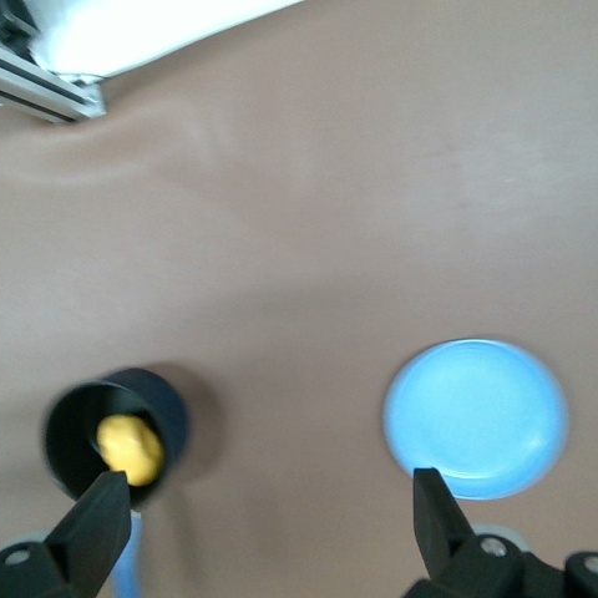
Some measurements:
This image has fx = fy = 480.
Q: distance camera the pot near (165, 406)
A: Approximately 23.7 in.
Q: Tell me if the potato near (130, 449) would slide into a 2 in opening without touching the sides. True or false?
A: false
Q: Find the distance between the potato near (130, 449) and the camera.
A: The camera is 24.1 in from the potato near (130, 449).
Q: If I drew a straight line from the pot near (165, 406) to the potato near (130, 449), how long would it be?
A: Straight line: 2.9 in.
